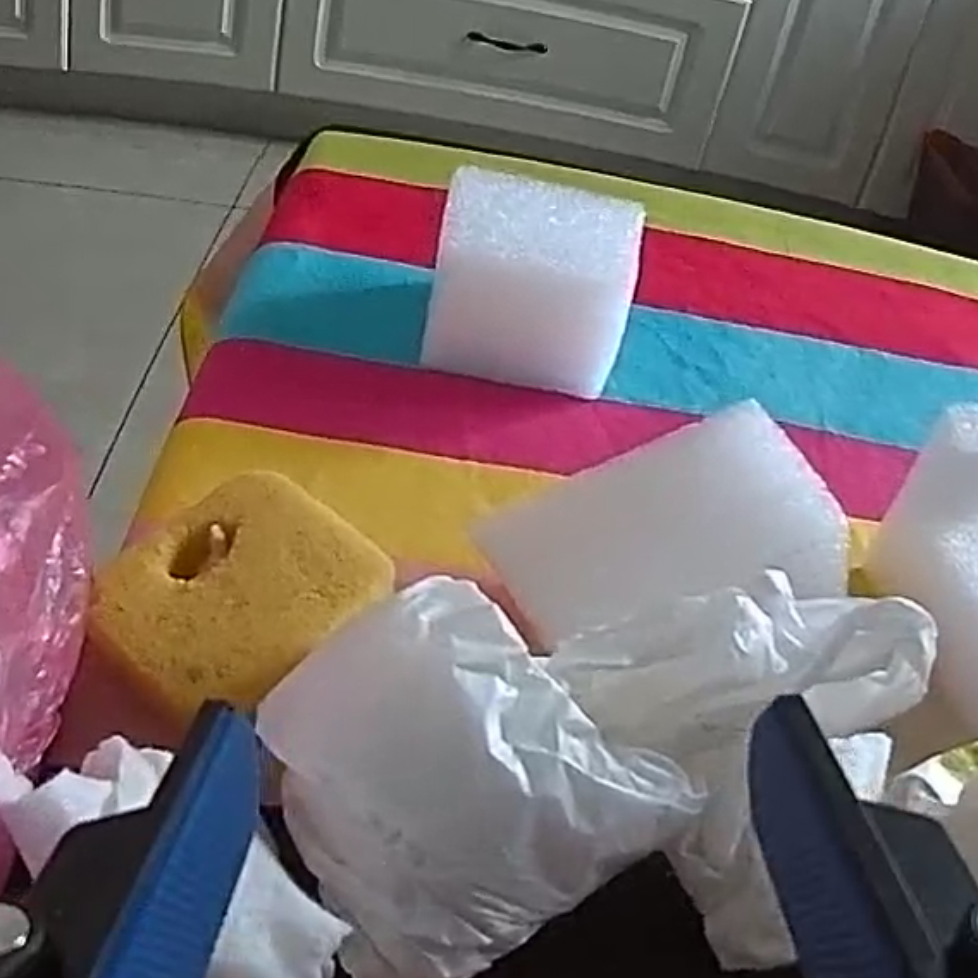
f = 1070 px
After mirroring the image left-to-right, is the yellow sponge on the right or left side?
Right.
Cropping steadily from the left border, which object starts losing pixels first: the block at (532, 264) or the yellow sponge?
The yellow sponge.
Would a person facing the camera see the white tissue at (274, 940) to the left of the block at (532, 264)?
No.
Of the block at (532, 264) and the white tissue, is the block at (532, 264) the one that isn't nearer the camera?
Yes.
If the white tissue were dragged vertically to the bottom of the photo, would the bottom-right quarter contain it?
No.
